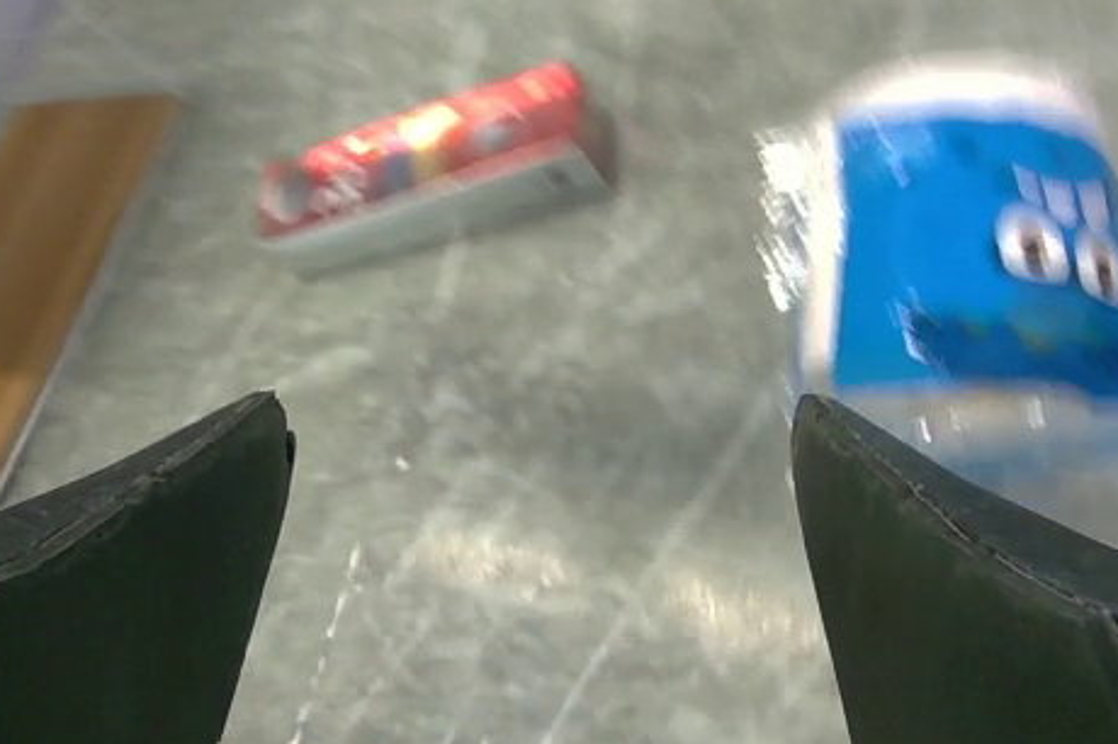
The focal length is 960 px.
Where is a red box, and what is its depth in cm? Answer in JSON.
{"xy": [506, 149], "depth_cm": 47.8}
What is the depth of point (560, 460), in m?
0.43
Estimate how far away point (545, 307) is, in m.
0.48
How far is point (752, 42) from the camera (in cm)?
49.9
